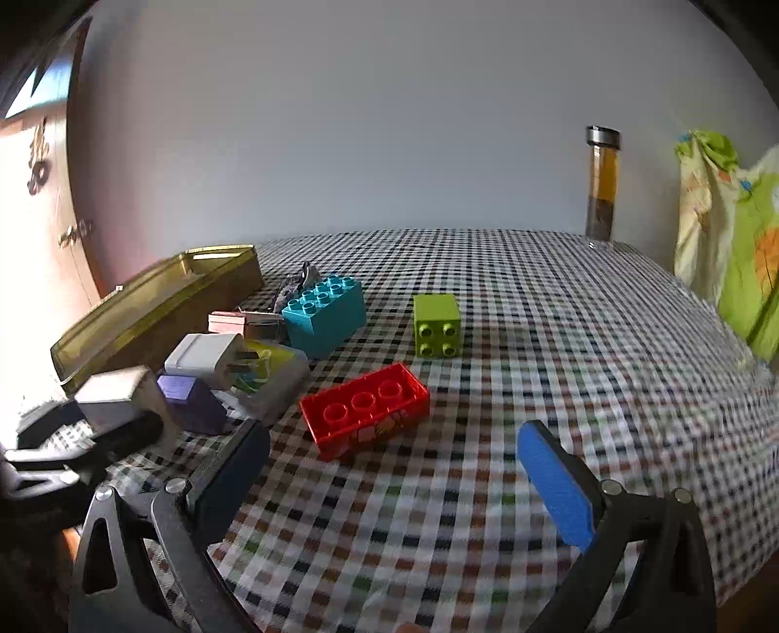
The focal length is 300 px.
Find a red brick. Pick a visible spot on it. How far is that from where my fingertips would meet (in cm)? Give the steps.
Where the fingertips would meet: at (395, 417), depth ≈ 12.9 cm
Red brick: at (365, 412), depth ≈ 14.1 cm
Ahead = object depth - fingertip depth = 14.1 - 12.9 = 1.2 cm
Right of the fingertips ≈ -1.4 cm
Down from the fingertips ≈ 0.1 cm
Distance = sqrt(ahead^2 + right^2 + down^2) = sqrt(1.2^2 + (-1.4)^2 + 0.1^2) = 1.8 cm
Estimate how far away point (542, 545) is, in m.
0.092
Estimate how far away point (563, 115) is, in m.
0.357
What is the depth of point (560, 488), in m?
0.069
